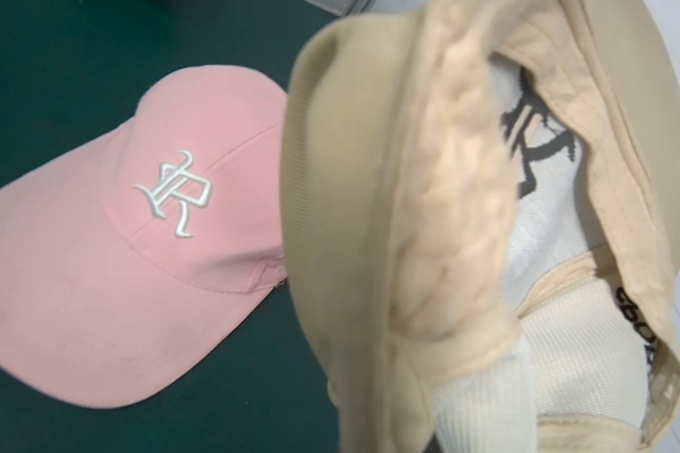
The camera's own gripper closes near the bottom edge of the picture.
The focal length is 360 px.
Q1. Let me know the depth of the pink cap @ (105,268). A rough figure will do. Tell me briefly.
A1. 0.23 m from the camera.

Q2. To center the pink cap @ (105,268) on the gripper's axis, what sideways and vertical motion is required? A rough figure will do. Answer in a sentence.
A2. It's 0.19 m left and 0.04 m down.

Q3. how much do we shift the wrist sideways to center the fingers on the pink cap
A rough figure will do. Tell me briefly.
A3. Approximately 0.19 m left.

